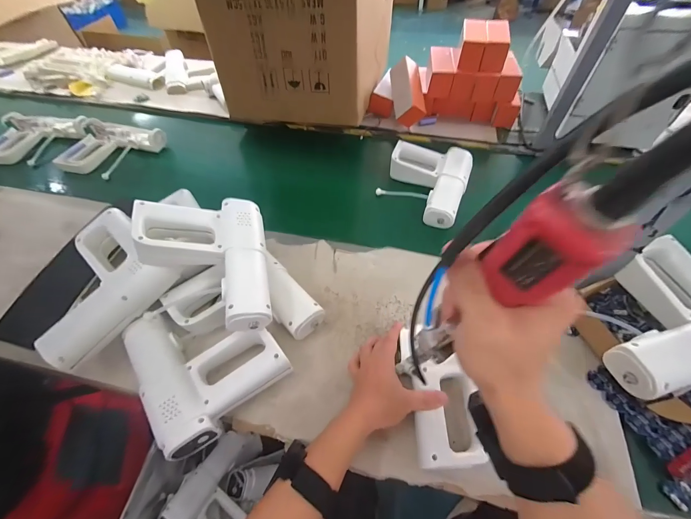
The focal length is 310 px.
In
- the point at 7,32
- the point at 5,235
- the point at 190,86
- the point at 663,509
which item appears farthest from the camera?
the point at 7,32

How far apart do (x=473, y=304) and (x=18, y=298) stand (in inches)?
30.30

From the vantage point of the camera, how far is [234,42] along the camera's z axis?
0.707 metres

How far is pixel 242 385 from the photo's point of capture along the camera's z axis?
1.392 ft

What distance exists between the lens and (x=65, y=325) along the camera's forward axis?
441 mm

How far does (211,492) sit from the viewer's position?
2.334 ft

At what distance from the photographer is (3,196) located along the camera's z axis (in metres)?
0.684

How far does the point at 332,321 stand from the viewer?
522 mm

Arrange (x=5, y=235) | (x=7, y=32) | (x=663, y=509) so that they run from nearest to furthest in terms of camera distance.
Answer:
1. (x=663, y=509)
2. (x=5, y=235)
3. (x=7, y=32)

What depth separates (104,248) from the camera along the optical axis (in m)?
0.530

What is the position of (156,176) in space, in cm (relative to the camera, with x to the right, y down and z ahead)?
(-53.9, -23.7, 87.7)

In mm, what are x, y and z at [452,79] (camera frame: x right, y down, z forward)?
(284, -478, 816)

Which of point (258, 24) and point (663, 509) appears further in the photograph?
point (258, 24)

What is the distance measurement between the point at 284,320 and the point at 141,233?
23.4 cm

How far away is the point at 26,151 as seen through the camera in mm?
848

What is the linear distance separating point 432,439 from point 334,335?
0.202 metres

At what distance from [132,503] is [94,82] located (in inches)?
50.33

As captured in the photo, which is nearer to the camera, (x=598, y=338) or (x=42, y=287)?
(x=598, y=338)

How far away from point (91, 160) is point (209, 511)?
0.912 m

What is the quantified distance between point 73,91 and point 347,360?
1.270 metres

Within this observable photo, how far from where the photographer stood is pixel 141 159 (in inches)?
33.08

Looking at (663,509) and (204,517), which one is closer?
(663,509)

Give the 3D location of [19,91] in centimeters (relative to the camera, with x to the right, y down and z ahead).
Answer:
(-115.5, -59.4, 108.8)
